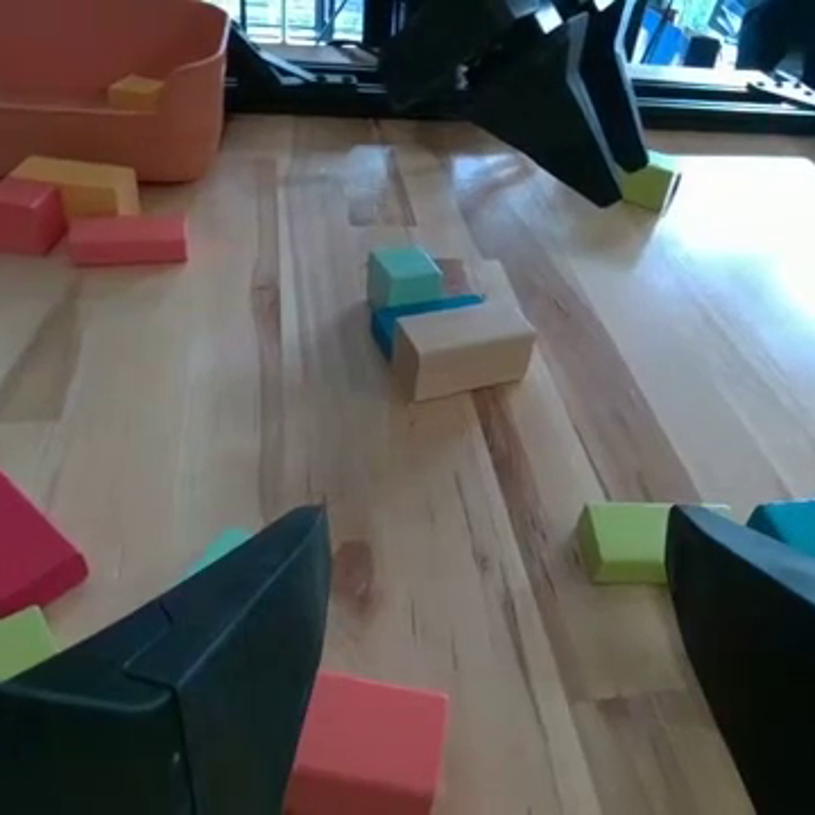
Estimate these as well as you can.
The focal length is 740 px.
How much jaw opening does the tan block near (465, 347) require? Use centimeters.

roughly 3.6 cm

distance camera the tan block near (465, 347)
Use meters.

Roughly 0.334 m.

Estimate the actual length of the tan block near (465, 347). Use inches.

Roughly 2.6 in at its longest.

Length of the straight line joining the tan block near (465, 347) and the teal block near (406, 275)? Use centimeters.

~6.0 cm

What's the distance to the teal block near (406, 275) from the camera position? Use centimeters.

Approximately 36.9 cm.

